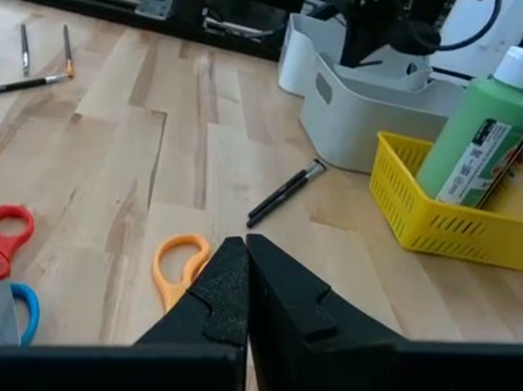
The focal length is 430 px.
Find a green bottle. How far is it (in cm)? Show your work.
Location: (495, 116)
Endpoints: (459, 107), (518, 145)
Size in pixels = √((518 − 459)² + (145 − 107)²) = 70 px
Actual size ≈ 4.7 cm
Depth = focal length × actual size ÷ size in pixels = 430 × 4.7 ÷ 70 = 28.9 cm
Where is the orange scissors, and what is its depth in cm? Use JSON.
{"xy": [169, 289], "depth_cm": 25.3}
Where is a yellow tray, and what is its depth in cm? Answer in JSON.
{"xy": [454, 232], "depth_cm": 33.1}
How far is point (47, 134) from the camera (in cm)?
37.0
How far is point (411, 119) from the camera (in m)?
0.40
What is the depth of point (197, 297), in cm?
7.2
